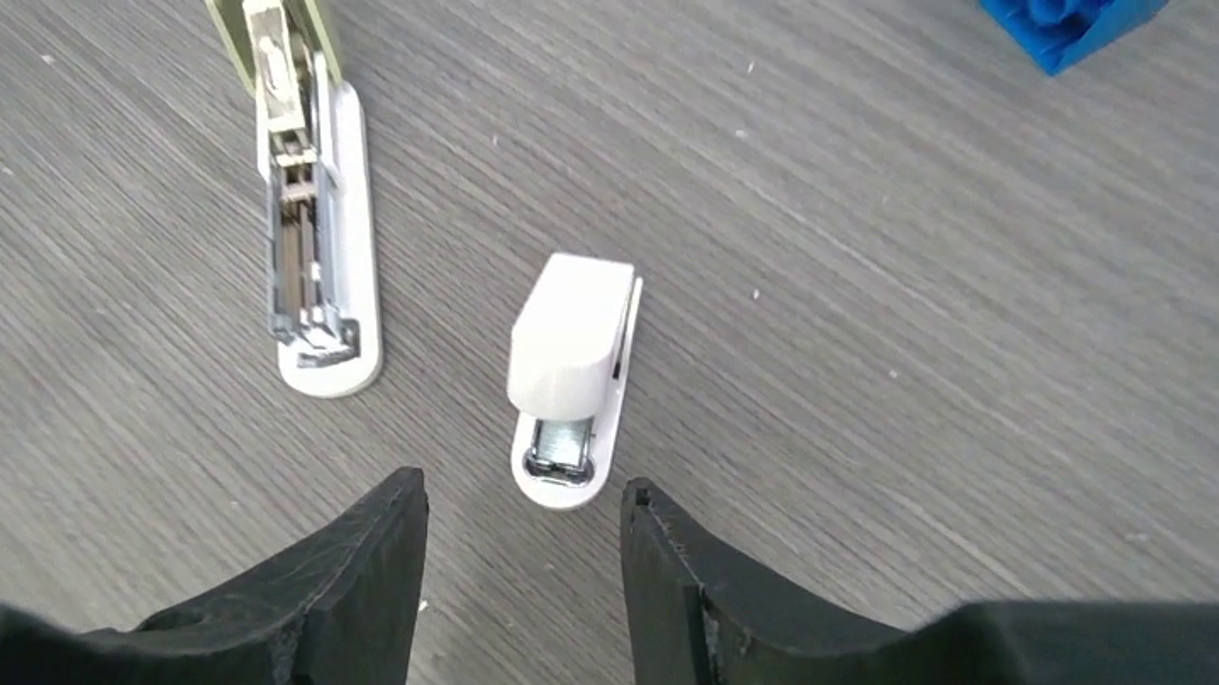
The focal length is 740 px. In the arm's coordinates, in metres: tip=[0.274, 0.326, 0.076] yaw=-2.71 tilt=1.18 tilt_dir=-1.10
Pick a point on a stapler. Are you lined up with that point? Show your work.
Stapler: pixel (573, 331)
Going straight down, the gripper lands at: (545, 531)
Offset right in the image ≈ 0.012 m
Offset up in the image ≈ 0.033 m
Image right, in the arm's axes = (cos(yaw), sin(yaw)) = (cos(-2.71), sin(-2.71)) = (-0.908, -0.418)
Image up, in the arm's axes = (-sin(yaw), cos(yaw)) = (0.418, -0.908)
Move = offset right × image right + offset up × image up = 0.012 × (-0.908, -0.418) + 0.033 × (0.418, -0.908) = (0.003, -0.035) m
Target = tip + move = (0.274, 0.326) + (0.003, -0.035) = (0.277, 0.291) m
Length of the move = √(0.003² + (-0.035)²) = 0.035 m
Lined up (within 0.02 m)? 0.035 ≥ 0.02, so no
